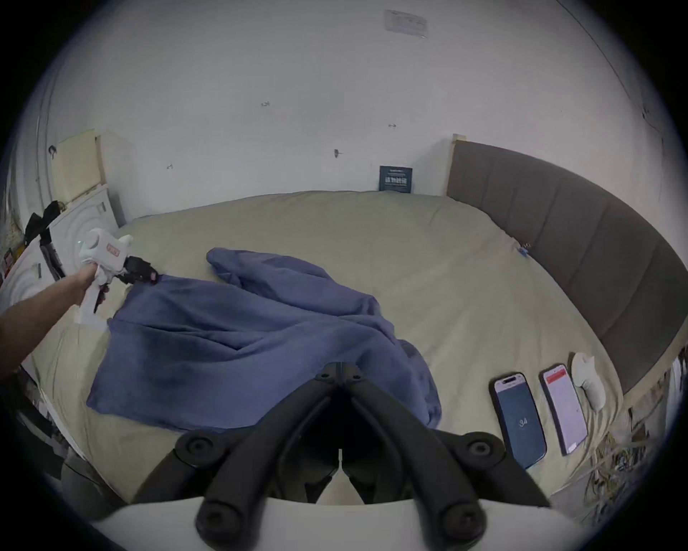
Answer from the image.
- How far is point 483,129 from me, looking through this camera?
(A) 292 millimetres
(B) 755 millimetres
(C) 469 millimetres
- B
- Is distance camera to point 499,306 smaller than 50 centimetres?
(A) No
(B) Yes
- B
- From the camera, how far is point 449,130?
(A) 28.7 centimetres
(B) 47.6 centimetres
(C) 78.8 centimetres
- C
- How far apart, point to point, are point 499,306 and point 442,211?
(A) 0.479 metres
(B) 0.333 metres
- A
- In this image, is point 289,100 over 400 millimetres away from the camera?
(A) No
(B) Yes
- B
